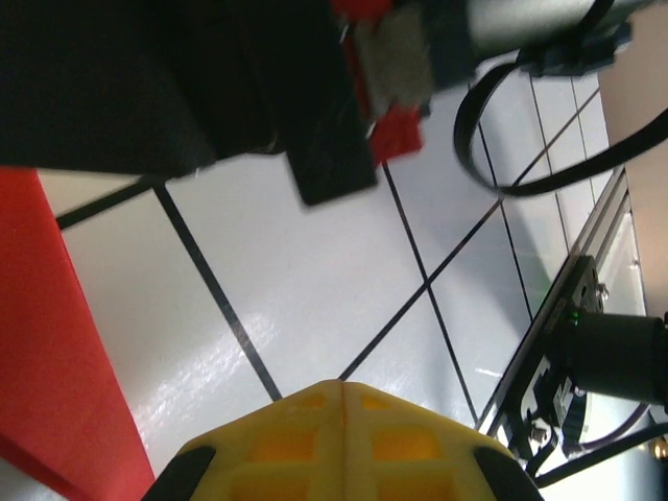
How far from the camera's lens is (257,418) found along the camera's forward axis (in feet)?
0.242

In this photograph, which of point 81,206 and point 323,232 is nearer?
point 81,206

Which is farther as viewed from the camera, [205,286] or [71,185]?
[205,286]

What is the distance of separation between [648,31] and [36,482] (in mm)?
603

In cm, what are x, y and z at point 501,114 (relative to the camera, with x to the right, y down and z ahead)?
(11.4, -9.4, 27.7)

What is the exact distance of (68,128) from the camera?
6.1 cm

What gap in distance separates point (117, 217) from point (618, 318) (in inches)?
13.28

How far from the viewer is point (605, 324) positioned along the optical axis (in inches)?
11.92

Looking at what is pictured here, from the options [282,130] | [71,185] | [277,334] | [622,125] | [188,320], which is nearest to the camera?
[282,130]

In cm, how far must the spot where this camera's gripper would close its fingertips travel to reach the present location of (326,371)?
7.1

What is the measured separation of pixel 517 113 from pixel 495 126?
0.039 meters

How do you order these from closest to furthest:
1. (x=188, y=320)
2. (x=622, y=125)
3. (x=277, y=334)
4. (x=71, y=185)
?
(x=71, y=185), (x=188, y=320), (x=277, y=334), (x=622, y=125)

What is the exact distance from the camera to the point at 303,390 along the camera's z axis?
85 mm

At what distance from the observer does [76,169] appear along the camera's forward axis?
64mm

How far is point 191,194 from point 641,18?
0.531 metres

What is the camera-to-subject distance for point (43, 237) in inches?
3.86

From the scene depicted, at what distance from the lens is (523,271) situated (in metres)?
0.296

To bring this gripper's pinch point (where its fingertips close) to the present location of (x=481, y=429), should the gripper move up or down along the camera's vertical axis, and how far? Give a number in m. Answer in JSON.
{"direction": "down", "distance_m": 0.072}

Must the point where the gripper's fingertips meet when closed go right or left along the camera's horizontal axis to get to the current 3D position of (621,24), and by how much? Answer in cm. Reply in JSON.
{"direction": "right", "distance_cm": 5.0}

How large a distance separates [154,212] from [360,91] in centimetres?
9.4

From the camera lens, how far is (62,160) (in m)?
0.063

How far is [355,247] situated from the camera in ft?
0.579

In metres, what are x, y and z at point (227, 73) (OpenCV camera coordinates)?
(-0.016, -0.027, 0.063)

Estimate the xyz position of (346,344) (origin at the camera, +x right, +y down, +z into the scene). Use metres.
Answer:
(0.006, 0.038, 0.171)

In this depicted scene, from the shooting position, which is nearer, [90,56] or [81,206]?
[90,56]

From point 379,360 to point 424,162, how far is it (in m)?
0.103

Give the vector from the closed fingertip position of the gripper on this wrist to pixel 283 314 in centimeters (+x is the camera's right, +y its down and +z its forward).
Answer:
(-1.9, -1.2, 5.6)
